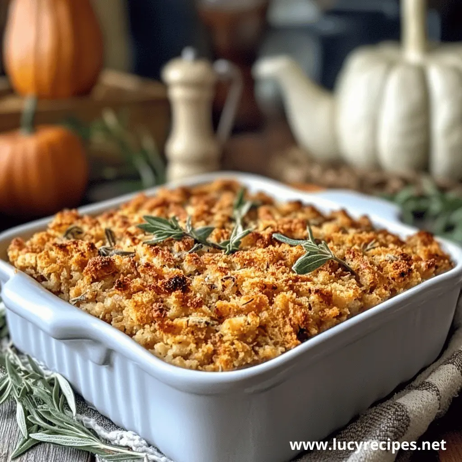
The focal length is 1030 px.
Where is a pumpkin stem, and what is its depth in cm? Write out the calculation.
Location: (29, 115)
Edges: (25, 134), (31, 96)
Span in pixels = sqrt((31 - 25)^2 + (134 - 96)^2) = 38 px
Real span ≈ 3.9 cm
Depth = focal length * real span / span in pixels = 1030 * 3.9 / 38 = 105.7 cm
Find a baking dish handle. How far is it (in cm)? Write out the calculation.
Location: (362, 203)
Edges: (312, 193), (400, 213)
Span in pixels = sqrt((400 - 312)^2 + (213 - 193)^2) = 90 px
Real span ≈ 7.9 cm
Depth = focal length * real span / span in pixels = 1030 * 7.9 / 90 = 90.4 cm
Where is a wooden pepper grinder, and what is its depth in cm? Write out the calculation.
Location: (197, 113)
Edges: (190, 175), (203, 59)
Span in pixels = sqrt((203 - 190)^2 + (175 - 59)^2) = 117 px
Real span ≈ 12.7 cm
Depth = focal length * real span / span in pixels = 1030 * 12.7 / 117 = 111.8 cm
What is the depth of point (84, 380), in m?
0.725
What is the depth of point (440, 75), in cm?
107.1
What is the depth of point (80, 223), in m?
0.809
